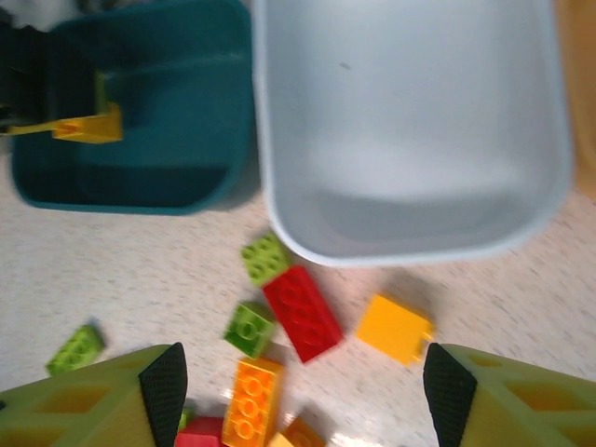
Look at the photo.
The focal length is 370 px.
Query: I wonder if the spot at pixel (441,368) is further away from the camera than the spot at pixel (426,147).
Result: No
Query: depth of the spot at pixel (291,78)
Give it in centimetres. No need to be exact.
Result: Roughly 28 centimetres.
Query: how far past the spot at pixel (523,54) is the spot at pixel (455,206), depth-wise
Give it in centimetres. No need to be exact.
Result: Around 4 centimetres, I think.
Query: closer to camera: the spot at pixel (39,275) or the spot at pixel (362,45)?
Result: The closer one is the spot at pixel (362,45).
